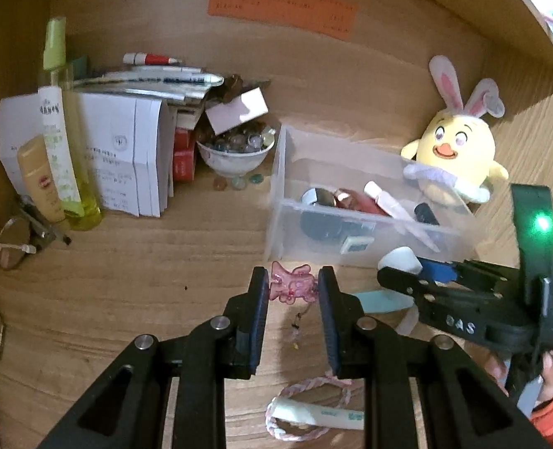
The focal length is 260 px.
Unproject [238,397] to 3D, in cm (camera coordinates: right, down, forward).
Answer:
(-2.9, 12.5, 15.3)

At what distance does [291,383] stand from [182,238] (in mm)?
173

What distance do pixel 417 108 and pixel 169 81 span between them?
0.424 metres

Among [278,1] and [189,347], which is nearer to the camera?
[189,347]

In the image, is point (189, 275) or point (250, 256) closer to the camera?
point (189, 275)

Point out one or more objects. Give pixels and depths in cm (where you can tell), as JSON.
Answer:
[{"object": "yellow tube", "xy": [39, 178]}, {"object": "green bottle", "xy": [62, 142]}, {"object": "braided cord", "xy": [283, 433]}, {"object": "clear bin", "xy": [360, 233]}, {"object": "plush chick", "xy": [456, 158], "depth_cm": 33.0}]

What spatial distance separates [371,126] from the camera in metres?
0.413

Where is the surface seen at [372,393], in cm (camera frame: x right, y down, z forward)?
(2.2, 4.2, 4.9)

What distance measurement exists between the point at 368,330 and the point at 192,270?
18.9 centimetres

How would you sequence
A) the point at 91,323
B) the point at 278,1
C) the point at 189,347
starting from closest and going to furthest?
the point at 189,347 → the point at 91,323 → the point at 278,1

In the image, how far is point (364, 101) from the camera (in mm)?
376

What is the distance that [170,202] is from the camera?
0.936 ft

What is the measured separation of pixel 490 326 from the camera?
0.101 m

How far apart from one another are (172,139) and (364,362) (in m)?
0.270

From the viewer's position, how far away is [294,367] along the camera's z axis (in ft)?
0.582

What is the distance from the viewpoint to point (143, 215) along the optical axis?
0.857ft

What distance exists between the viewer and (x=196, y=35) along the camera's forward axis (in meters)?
0.261

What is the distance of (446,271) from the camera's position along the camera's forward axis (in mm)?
196
